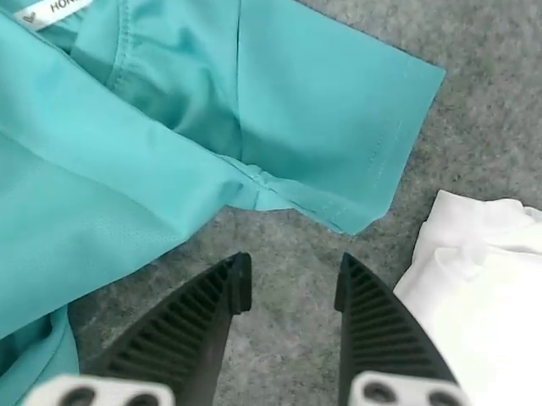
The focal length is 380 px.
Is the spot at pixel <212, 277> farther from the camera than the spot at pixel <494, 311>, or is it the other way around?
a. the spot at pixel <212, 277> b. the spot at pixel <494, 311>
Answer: b.
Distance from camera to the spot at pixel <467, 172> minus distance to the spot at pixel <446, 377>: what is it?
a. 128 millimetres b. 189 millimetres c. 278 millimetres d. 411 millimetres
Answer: a.
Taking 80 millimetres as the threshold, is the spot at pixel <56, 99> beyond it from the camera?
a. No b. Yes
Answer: b.
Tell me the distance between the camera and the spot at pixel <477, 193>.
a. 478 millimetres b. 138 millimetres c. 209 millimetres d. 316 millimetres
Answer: c.
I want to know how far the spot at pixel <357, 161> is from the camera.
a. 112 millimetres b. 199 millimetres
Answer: b.
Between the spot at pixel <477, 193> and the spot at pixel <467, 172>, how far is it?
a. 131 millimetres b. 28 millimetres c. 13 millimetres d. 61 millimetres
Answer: c.
